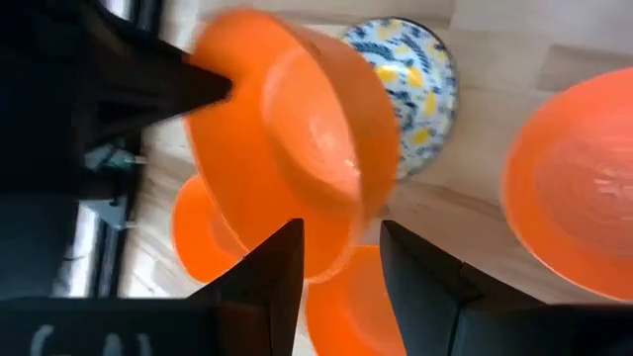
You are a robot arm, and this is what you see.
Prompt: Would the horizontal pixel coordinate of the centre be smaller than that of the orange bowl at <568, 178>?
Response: Yes.

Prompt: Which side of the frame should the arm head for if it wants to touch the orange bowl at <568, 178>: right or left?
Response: Right.

